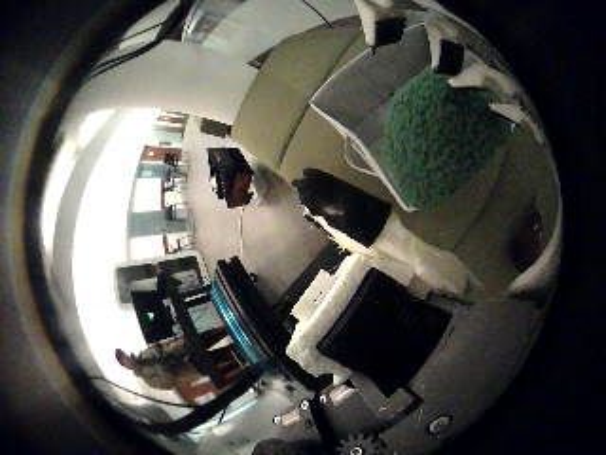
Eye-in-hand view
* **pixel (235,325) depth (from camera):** 241 mm
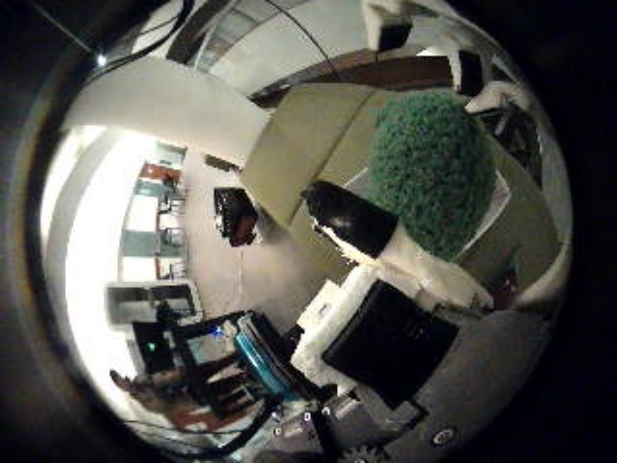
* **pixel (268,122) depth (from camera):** 780 mm
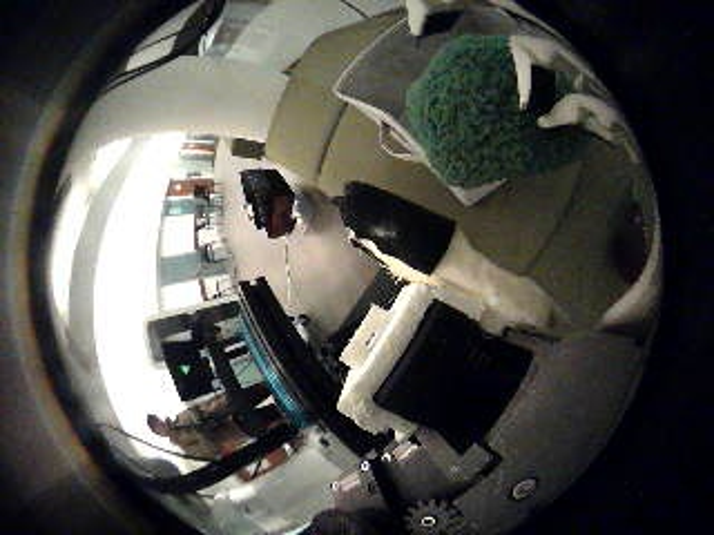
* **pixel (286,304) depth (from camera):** 1777 mm
